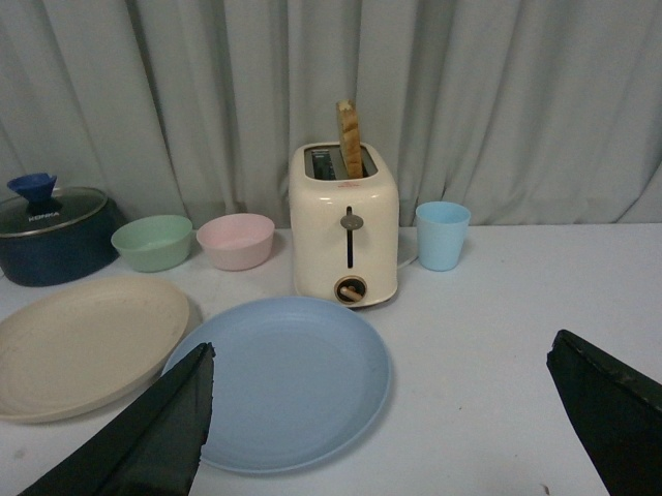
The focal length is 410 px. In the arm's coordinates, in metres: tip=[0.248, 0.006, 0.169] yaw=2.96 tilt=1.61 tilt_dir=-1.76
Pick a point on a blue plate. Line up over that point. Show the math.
Blue plate: pixel (302, 367)
Spot straight below the gripper: below the image
Error right in the image ≈ -0.046 m
Error up in the image ≈ 0.253 m
Image right, in the arm's axes = (cos(yaw), sin(yaw)) = (cos(2.96), sin(2.96)) = (-0.984, 0.181)
Image up, in the arm's axes = (-sin(yaw), cos(yaw)) = (-0.181, -0.984)
Move = error right × image right + error up × image up = -0.046 × (-0.984, 0.181) + 0.253 × (-0.181, -0.984) = (-0.001, -0.257) m
Target = tip + move = (0.248, 0.006) + (-0.001, -0.257) = (0.247, -0.251) m
Length of the move = √((-0.001)² + (-0.257)²) = 0.257 m
Lined up to begin with (within 0.02 m)? 0.257 ≥ 0.02, so no
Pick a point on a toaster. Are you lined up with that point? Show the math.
Toaster: pixel (343, 217)
Spot straight below the gripper: below the image
Error right in the image ≈ 0.001 m
Error up in the image ≈ 0.333 m
Image right, in the arm's axes = (cos(yaw), sin(yaw)) = (cos(2.96), sin(2.96)) = (-0.984, 0.181)
Image up, in the arm's axes = (-sin(yaw), cos(yaw)) = (-0.181, -0.984)
Move = error right × image right + error up × image up = 0.001 × (-0.984, 0.181) + 0.333 × (-0.181, -0.984) = (-0.061, -0.327) m
Target = tip + move = (0.248, 0.006) + (-0.061, -0.327) = (0.187, -0.321) m
Length of the move = √((-0.061)² + (-0.327)²) = 0.333 m
Lined up (within 0.02 m)? 0.333 ≥ 0.02, so no
